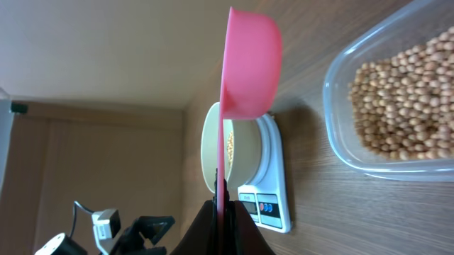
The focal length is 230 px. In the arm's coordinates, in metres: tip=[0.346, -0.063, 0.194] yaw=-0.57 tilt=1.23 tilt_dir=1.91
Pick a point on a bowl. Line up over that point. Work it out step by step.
Bowl: at (423, 20)
Spot straight below the gripper: right of the picture
Offset right in the picture ~ 0.015 m (as if seen from straight overhead; perspective puts the point's pixel left of the landing spot)
Offset up in the picture ~ 0.123 m
Picture right, in the arm's axes = (cos(yaw), sin(yaw)) = (cos(-0.57), sin(-0.57)) = (0.842, -0.540)
Picture up, in the arm's axes = (-sin(yaw), cos(yaw)) = (0.540, 0.842)
Move = offset right * picture right + offset up * picture up = 0.015 * (0.842, -0.540) + 0.123 * (0.540, 0.842) = (0.079, 0.095) m
Goal = tip + move = (0.346, -0.063) + (0.079, 0.095) = (0.425, 0.032) m
Length of the move = sqrt(0.079**2 + 0.095**2) = 0.124 m
Lined up already (within 0.02 m)? 0.124 >= 0.02, so no
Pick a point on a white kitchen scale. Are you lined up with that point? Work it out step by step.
White kitchen scale: at (262, 194)
Spot straight below the gripper: right of the picture
Offset right in the picture ~ -0.274 m
Offset up in the picture ~ -0.023 m
Picture right, in the arm's axes = (cos(yaw), sin(yaw)) = (cos(-0.57), sin(-0.57)) = (0.842, -0.540)
Picture up, in the arm's axes = (-sin(yaw), cos(yaw)) = (0.540, 0.842)
Move = offset right * picture right + offset up * picture up = -0.274 * (0.842, -0.540) + (-0.023) * (0.540, 0.842) = (-0.243, 0.129) m
Goal = tip + move = (0.346, -0.063) + (-0.243, 0.129) = (0.103, 0.066) m
Length of the move = sqrt((-0.243)**2 + 0.129**2) = 0.275 m
Lined up (within 0.02 m)? 0.275 >= 0.02, so no
